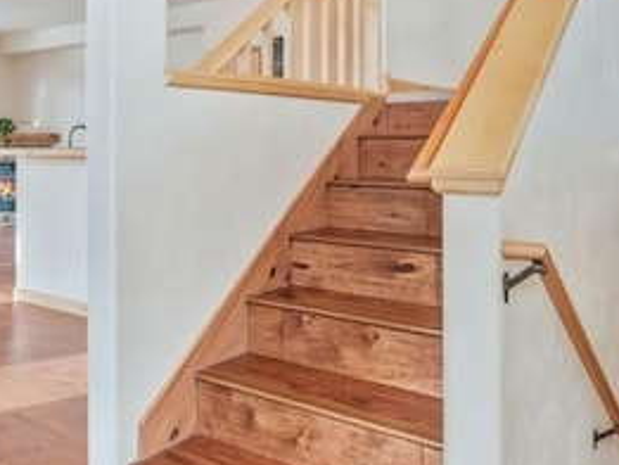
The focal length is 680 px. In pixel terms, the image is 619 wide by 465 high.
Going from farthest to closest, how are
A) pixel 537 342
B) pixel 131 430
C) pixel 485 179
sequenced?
pixel 131 430 → pixel 537 342 → pixel 485 179

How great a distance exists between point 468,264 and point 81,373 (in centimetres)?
273

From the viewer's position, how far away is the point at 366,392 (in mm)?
2278

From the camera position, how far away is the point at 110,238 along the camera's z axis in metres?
2.14

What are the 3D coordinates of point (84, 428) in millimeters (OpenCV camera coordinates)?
(-944, 804, 2996)

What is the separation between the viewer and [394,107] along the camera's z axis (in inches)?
133

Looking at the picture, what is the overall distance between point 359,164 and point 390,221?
43 cm

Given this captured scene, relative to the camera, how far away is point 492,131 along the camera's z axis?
1.47 metres

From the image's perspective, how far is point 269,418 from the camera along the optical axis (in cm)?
230

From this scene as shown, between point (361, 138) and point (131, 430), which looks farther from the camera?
point (361, 138)

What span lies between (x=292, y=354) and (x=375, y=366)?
0.35 m

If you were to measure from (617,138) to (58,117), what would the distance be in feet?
30.4

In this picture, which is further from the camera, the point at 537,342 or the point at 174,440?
the point at 174,440

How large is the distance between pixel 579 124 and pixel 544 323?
62 centimetres

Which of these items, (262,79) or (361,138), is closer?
(262,79)

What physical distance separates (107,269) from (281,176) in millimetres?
888

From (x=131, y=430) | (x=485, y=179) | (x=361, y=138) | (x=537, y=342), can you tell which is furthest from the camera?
(x=361, y=138)

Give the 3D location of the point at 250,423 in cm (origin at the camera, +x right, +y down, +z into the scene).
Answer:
(-19, 62, 235)

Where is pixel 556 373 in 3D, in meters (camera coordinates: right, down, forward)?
(0.66, 0.37, 1.87)

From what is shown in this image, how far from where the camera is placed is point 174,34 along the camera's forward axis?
841cm

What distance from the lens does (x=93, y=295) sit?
2.22 metres

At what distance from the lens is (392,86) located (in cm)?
355

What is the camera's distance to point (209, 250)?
98.2 inches
